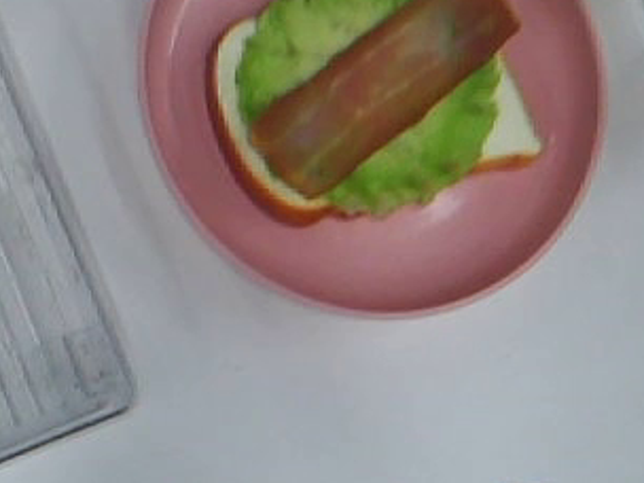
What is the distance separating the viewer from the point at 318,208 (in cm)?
46.5

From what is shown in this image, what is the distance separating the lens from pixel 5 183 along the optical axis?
1.491 feet

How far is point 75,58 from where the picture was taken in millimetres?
474

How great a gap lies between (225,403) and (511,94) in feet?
0.620

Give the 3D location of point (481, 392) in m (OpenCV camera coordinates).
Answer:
(0.072, 0.069, 0.487)

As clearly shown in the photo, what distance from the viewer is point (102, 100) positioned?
473 millimetres

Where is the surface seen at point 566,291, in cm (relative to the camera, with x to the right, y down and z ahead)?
(11.2, 2.4, 50.6)

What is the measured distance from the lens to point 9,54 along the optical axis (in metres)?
0.467

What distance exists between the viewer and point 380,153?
46.9 centimetres

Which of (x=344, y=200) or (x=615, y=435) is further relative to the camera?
(x=615, y=435)

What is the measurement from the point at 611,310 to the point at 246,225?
0.576 feet

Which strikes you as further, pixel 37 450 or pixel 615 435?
pixel 615 435

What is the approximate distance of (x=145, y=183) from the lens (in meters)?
0.471

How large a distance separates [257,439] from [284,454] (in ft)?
0.045

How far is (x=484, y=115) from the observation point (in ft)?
1.578

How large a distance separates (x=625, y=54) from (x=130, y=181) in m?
0.249

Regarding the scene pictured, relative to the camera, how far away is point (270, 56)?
0.465 meters

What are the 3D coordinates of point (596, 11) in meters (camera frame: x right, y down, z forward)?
(0.131, -0.110, 0.539)

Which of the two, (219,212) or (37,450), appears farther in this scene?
(219,212)

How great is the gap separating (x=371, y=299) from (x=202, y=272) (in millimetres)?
77

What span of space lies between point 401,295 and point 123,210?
130 mm
